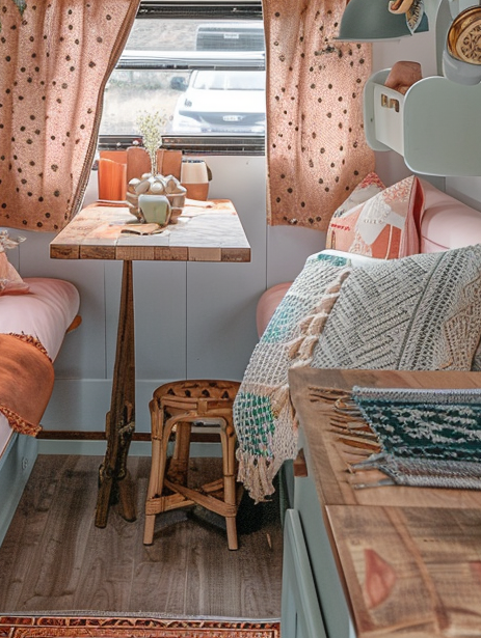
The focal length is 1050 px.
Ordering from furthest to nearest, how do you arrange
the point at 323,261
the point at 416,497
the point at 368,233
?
1. the point at 368,233
2. the point at 323,261
3. the point at 416,497

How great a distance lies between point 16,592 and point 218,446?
1415mm

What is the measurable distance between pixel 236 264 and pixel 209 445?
786 millimetres

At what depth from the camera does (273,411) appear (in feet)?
9.81

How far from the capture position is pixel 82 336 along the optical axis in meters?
4.45

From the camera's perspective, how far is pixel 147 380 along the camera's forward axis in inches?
180

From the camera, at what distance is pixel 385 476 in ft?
4.29

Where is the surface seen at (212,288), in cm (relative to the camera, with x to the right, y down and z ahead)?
(-12, -13, 449)

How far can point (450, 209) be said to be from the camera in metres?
3.65

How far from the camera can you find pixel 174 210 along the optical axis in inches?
148

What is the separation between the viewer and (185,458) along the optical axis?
3839mm

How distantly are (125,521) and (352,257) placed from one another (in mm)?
1380

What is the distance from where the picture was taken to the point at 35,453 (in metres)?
4.32

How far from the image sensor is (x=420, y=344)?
8.48 ft

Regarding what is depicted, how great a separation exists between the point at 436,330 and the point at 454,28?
79 cm

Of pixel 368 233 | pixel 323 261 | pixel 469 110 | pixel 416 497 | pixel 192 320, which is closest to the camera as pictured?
pixel 416 497

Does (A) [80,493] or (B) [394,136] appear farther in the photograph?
(A) [80,493]

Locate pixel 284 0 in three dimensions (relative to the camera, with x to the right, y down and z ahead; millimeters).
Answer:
(175, -1282, 4170)

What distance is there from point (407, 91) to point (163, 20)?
2087mm

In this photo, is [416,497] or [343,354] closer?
[416,497]

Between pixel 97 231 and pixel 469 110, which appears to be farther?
pixel 97 231

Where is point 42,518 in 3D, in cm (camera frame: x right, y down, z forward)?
(-72, 72, 377)

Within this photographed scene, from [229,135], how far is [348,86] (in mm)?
535
